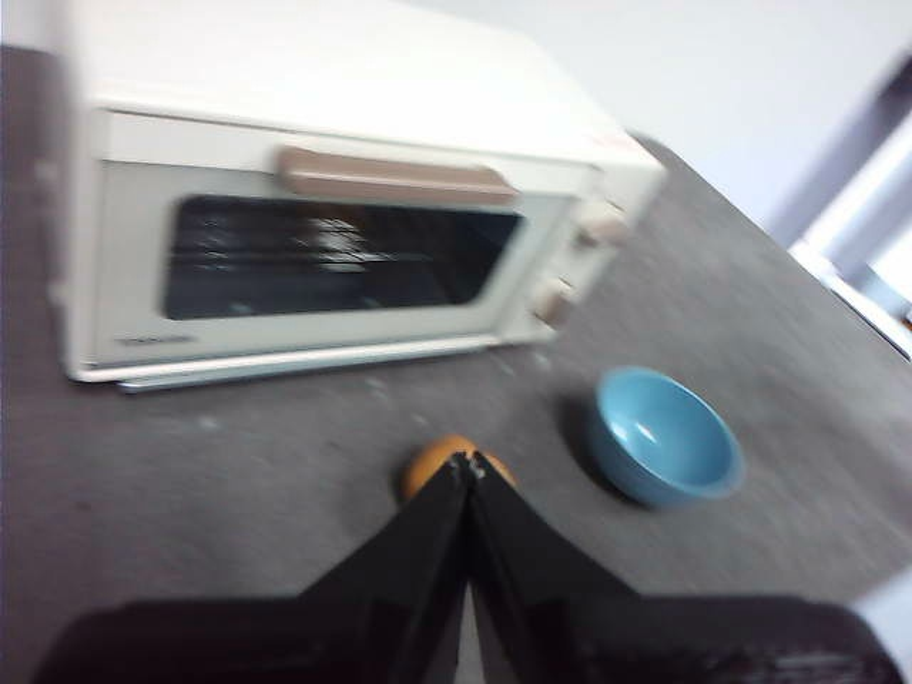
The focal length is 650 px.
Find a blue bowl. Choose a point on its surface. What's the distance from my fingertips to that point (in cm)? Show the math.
Where the fingertips would meet: at (471, 498), depth ≈ 12.3 cm
Blue bowl: at (666, 449), depth ≈ 54.4 cm
Forward = object depth - fingertip depth = 54.4 - 12.3 = 42.1 cm
Right of the fingertips ≈ 16.6 cm
Down from the fingertips ≈ 6.0 cm
Straight-line distance = sqrt(forward^2 + right^2 + down^2) = sqrt(42.1^2 + 16.6^2 + 6.0^2) = 45.7 cm
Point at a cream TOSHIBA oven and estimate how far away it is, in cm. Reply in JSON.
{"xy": [311, 184], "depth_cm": 31.0}
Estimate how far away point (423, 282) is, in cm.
45.3
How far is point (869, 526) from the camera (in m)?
0.597
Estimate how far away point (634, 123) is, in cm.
118.2
